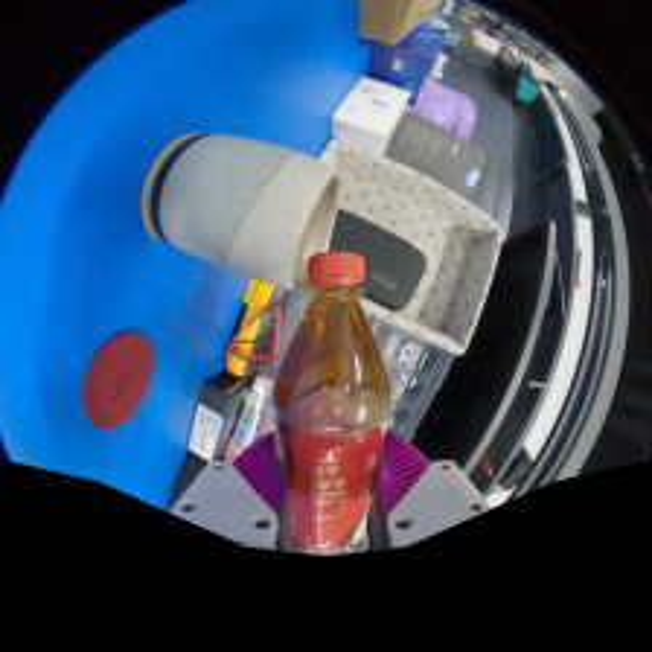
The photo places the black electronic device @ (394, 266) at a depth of 14 inches.
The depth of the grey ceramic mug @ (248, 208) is 4 inches.
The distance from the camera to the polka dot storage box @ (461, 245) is 17 inches.
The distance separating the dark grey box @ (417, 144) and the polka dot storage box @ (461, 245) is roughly 9 inches.
